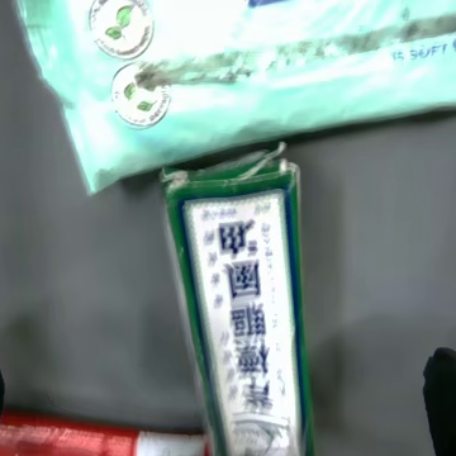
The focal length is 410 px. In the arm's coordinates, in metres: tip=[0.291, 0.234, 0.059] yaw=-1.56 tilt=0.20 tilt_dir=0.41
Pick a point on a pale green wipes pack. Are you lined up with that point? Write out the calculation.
Pale green wipes pack: at (316, 63)
Where the gripper would land: (215, 343)
Offset right in the image: about 0.022 m
Offset up in the image: about 0.070 m
Image right, in the arm's axes = (cos(yaw), sin(yaw)) = (cos(-1.56), sin(-1.56)) = (0.011, -1.000)
Image up, in the arm's axes = (-sin(yaw), cos(yaw)) = (1.000, 0.011)
Move = offset right * image right + offset up * image up = 0.022 * (0.011, -1.000) + 0.070 * (1.000, 0.011) = (0.070, -0.021) m
New position = tip + move = (0.291, 0.234) + (0.070, -0.021) = (0.361, 0.213) m
Length of the move = sqrt(0.070^2 + (-0.021)^2) = 0.073 m
Lined up (within 0.02 m)? 0.073 >= 0.02, so no
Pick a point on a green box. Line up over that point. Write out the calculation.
Green box: at (240, 318)
Where the gripper would land: (215, 343)
Offset right in the image: about 0.007 m
Offset up in the image: about 0.008 m
Image right, in the arm's axes = (cos(yaw), sin(yaw)) = (cos(-1.56), sin(-1.56)) = (0.011, -1.000)
Image up, in the arm's axes = (-sin(yaw), cos(yaw)) = (1.000, 0.011)
Move = offset right * image right + offset up * image up = 0.007 * (0.011, -1.000) + 0.008 * (1.000, 0.011) = (0.008, -0.007) m
New position = tip + move = (0.291, 0.234) + (0.008, -0.007) = (0.299, 0.227) m
Length of the move = sqrt(0.008^2 + (-0.007)^2) = 0.011 m
Already lined up (within 0.02 m)? 0.011 < 0.02, so yes
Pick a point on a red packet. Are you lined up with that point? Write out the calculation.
Red packet: at (63, 436)
Where the gripper would land: (215, 343)
Offset right in the image: about -0.058 m
Offset up in the image: about -0.057 m
Image right, in the arm's axes = (cos(yaw), sin(yaw)) = (cos(-1.56), sin(-1.56)) = (0.011, -1.000)
Image up, in the arm's axes = (-sin(yaw), cos(yaw)) = (1.000, 0.011)
Move = offset right * image right + offset up * image up = -0.058 * (0.011, -1.000) + (-0.057) * (1.000, 0.011) = (-0.058, 0.057) m
New position = tip + move = (0.291, 0.234) + (-0.058, 0.057) = (0.233, 0.291) m
Length of the move = sqrt((-0.058)^2 + 0.057^2) = 0.081 m
Lined up (within 0.02 m)? 0.081 >= 0.02, so no
